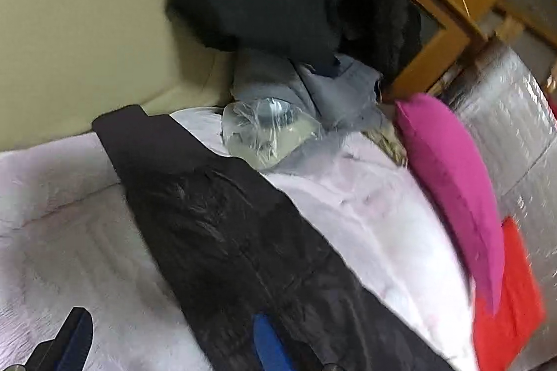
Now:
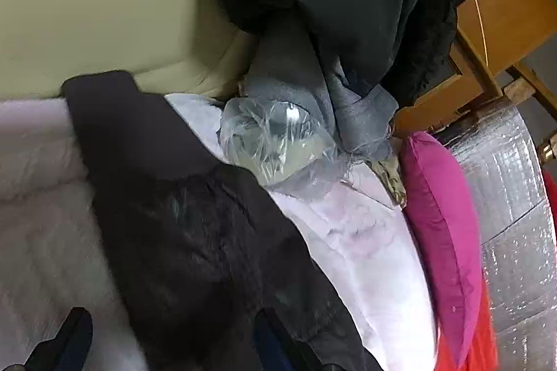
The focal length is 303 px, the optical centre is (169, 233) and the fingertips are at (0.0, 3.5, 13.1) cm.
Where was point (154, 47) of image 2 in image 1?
[149, 81]
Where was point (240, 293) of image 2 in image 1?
[240, 244]
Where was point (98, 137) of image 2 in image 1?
[120, 153]
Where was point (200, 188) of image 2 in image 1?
[198, 176]
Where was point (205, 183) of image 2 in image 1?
[202, 172]
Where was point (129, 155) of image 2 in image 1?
[143, 162]
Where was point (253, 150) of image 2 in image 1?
[249, 142]
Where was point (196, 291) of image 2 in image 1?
[205, 251]
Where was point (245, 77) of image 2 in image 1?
[233, 85]
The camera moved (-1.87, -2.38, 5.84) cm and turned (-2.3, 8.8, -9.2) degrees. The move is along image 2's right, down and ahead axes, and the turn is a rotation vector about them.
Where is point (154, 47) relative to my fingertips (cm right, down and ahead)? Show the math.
In image 1: (149, 81)
Lens distortion: too large to triangulate
Depth: about 16.0 cm
Right of the camera: about -1.0 cm
Down from the camera: about -11.4 cm
From the fingertips = (right, down, depth) - fingertips = (-1.0, -11.4, 16.0) - (0.0, 3.5, 13.1) = (-1.0, -14.9, 2.9) cm
Would closing now pinch that exact spot? no
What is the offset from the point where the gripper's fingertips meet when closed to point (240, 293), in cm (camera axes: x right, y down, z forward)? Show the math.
In image 1: (240, 244)
Lens distortion: small
With the camera's turn undone = (240, 244) rotated by (2.3, -8.8, 9.2) degrees = (191, 239)
Disparity in y = 239 - 293 = -54 px
Pixels from centre = 239 - 233 = 6 px
Depth = (focal length * move down - pixels from centre * move ahead) / disparity = (303 * (-2.38) - 6 * 5.84) / (-54) = (-721.14 - 35.04) / (-54) = -756.18 / (-54) = 14.0 cm
Right of the camera: about 3.4 cm
Down from the camera: about 2.9 cm
From the fingertips = (right, down, depth) - fingertips = (3.4, 2.9, 14.0) - (0.0, 3.5, 13.1) = (3.4, -0.6, 0.9) cm
Would closing now pinch that exact spot? maybe
